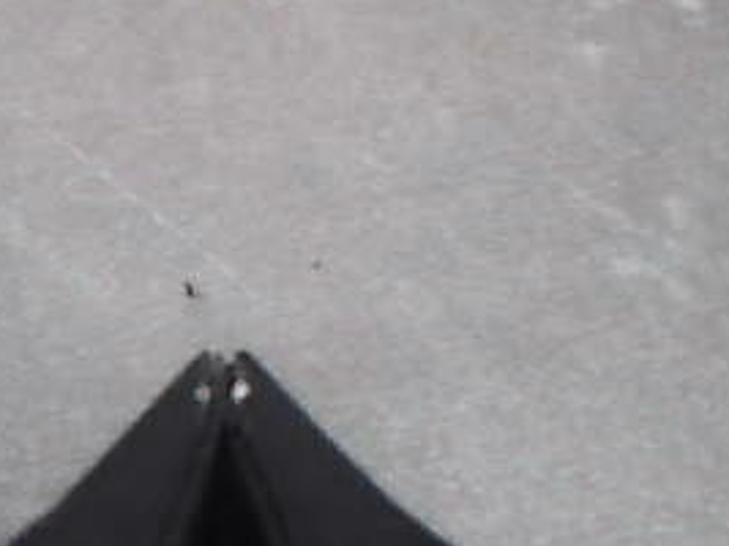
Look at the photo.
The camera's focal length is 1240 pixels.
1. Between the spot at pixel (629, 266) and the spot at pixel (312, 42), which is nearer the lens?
the spot at pixel (629, 266)
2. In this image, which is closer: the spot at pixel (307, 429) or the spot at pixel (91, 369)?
the spot at pixel (307, 429)
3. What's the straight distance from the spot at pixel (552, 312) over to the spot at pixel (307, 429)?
about 6.4 inches
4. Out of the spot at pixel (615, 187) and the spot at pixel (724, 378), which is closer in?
the spot at pixel (724, 378)
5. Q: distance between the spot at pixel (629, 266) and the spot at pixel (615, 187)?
about 1.0 inches
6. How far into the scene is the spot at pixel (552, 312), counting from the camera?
about 10.5 inches
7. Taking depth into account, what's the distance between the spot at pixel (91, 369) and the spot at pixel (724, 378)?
about 4.9 inches
